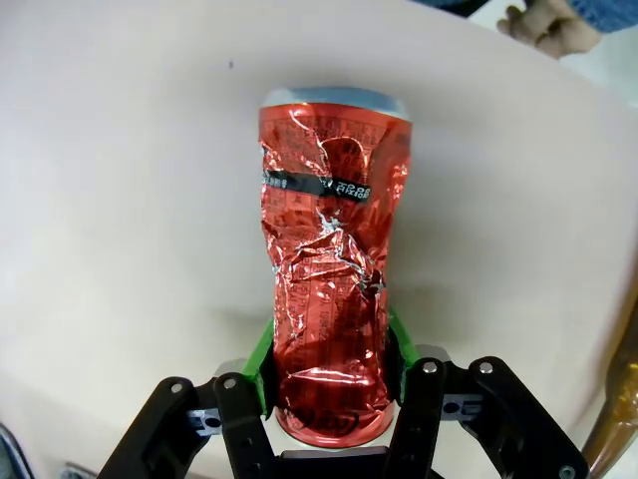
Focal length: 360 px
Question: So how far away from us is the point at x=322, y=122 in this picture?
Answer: Approx. 10.1 centimeters.

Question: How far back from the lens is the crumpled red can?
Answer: Approx. 11.3 centimeters.

